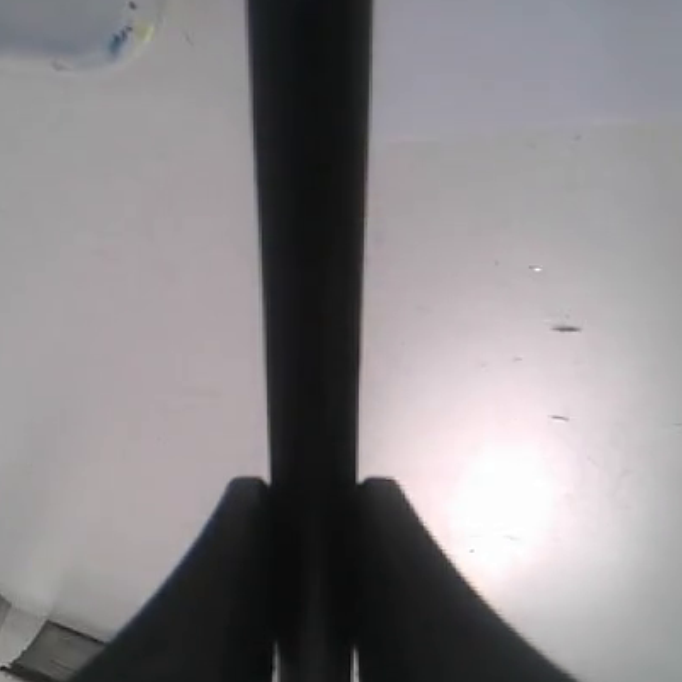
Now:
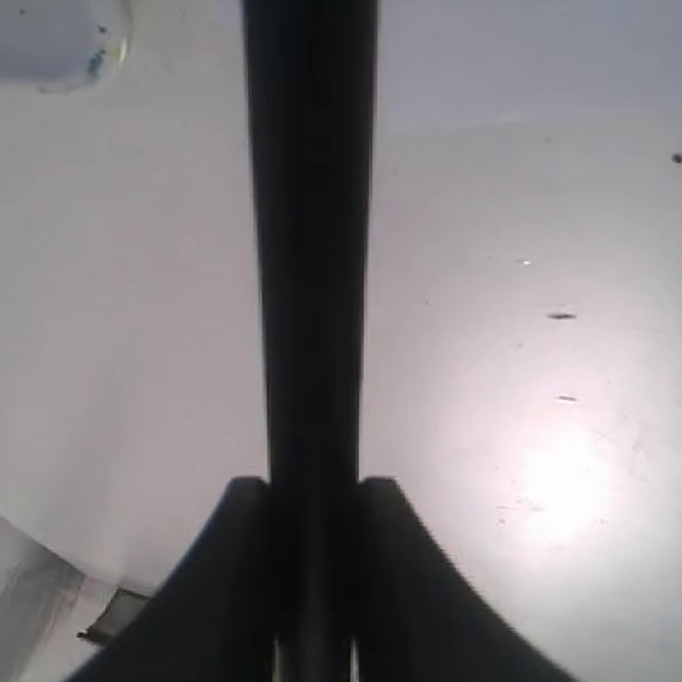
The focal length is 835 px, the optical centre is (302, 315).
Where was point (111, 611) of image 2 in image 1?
[37, 645]
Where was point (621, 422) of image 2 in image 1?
[611, 445]
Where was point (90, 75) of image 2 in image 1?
[112, 53]
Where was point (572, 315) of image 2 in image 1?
[577, 330]
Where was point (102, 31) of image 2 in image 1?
[132, 7]
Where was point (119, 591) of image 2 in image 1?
[48, 623]
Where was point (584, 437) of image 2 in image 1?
[570, 461]
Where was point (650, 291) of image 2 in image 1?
[661, 307]
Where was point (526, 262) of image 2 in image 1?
[537, 273]
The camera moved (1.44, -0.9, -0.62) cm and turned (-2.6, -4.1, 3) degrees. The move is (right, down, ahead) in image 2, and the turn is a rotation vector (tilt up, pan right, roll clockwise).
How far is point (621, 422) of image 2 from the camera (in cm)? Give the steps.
In image 1: (611, 445)
Lens distortion: small
Corrected for the turn = (611, 445) rotated by (2.6, 4.1, -3) degrees = (685, 391)
Shift in x = 685 - 621 = 64 px
Pixels from centre = 685 - 302 = 383 px
Depth = (focal length * move right - pixels from centre * move ahead) / shift = (835 * 1.44 - 383 * (-0.62)) / 64 = (1202.4 - (-237.46)) / 64 = 1439.86 / 64 = 22.5 cm
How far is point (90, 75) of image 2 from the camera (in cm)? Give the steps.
In image 1: (112, 53)
Lens distortion: small
Corrected for the turn = (112, 53) rotated by (2.6, 4.1, -3) degrees = (157, 24)
Shift in x = 157 - 90 = 67 px
Pixels from centre = 157 - 302 = -145 px
Depth = (focal length * move right - pixels from centre * move ahead) / shift = (835 * 1.44 - (-145) * (-0.62)) / 67 = (1202.4 - 89.9) / 67 = 1112.5 / 67 = 16.6 cm
